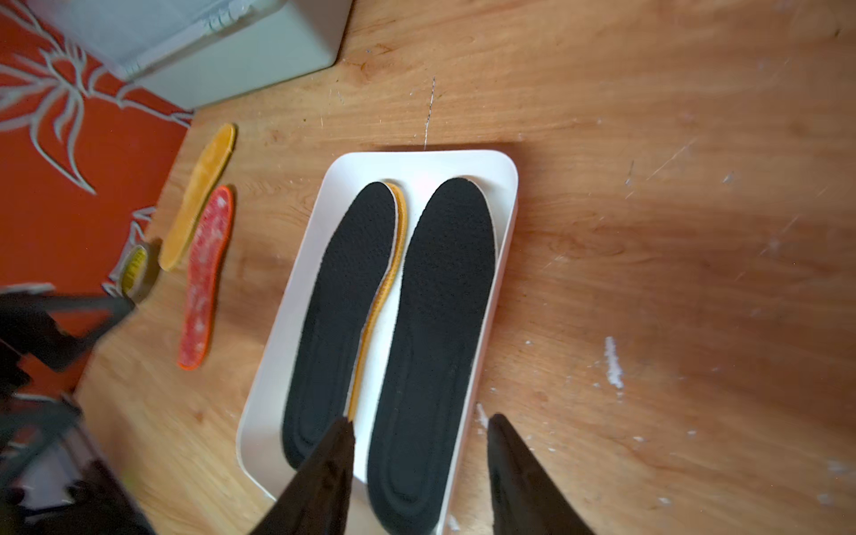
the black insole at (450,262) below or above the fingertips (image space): above
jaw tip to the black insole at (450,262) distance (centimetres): 14.6
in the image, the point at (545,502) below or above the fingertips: below
